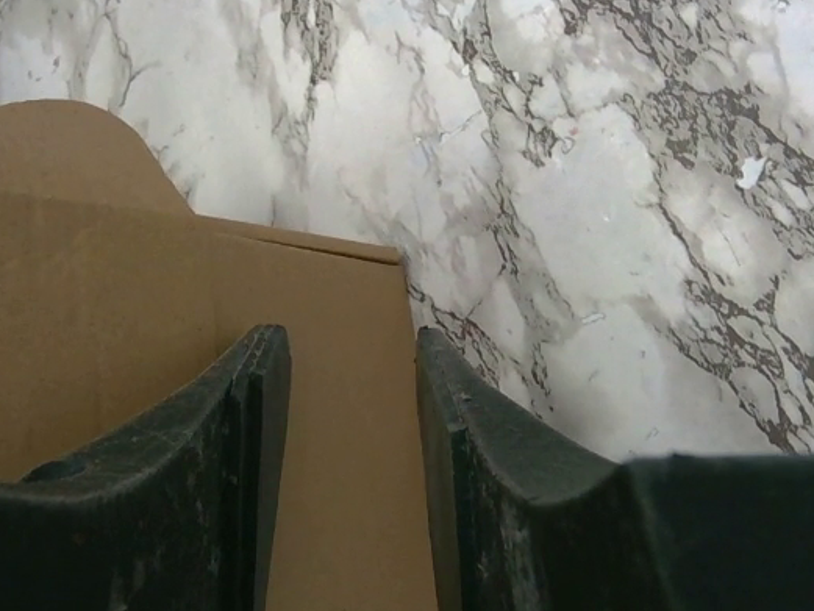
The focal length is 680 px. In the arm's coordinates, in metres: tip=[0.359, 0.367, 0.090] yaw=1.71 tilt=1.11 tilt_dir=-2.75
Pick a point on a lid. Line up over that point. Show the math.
Lid: pixel (177, 344)
Going straight down, the gripper lands at: (463, 350)
Gap right in the image ≈ -0.025 m
Gap up in the image ≈ -0.001 m
Image right, in the arm's axes = (cos(yaw), sin(yaw)) = (cos(1.71), sin(1.71)) = (-0.139, 0.990)
Image up, in the arm's axes = (-sin(yaw), cos(yaw)) = (-0.990, -0.139)
Move = gap right × image right + gap up × image up = -0.025 × (-0.139, 0.990) + (-0.001) × (-0.990, -0.139) = (0.004, -0.025) m
Target = tip + move = (0.359, 0.367) + (0.004, -0.025) = (0.363, 0.342) m
Distance to move = √(0.004² + (-0.025)²) = 0.025 m
Lined up to begin with (within 0.02 m)? 0.025 ≥ 0.02, so no
